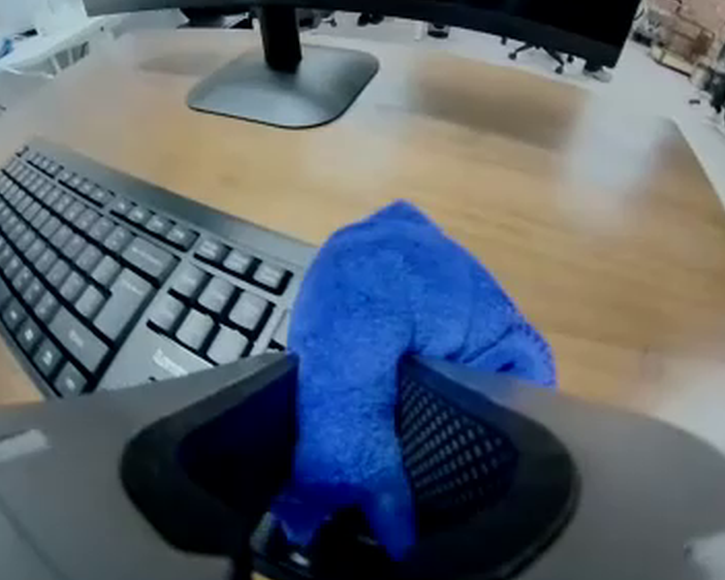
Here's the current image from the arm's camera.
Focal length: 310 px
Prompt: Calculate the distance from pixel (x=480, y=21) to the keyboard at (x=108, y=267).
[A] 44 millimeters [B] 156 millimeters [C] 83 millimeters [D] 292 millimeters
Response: [D] 292 millimeters

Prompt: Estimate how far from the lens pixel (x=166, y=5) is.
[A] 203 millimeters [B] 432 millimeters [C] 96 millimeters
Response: [A] 203 millimeters

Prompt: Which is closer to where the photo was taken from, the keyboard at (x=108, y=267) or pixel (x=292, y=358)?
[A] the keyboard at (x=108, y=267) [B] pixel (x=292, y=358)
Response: [B] pixel (x=292, y=358)

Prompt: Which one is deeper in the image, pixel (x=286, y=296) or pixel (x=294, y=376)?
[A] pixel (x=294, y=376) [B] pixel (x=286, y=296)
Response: [B] pixel (x=286, y=296)

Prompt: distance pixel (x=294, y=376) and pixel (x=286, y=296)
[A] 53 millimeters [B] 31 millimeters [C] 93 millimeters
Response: [A] 53 millimeters

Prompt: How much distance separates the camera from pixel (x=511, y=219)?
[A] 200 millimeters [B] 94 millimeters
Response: [A] 200 millimeters

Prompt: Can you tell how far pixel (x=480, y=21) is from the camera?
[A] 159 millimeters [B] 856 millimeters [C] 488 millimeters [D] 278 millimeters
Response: [A] 159 millimeters

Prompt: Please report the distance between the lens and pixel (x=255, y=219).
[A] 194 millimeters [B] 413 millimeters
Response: [A] 194 millimeters

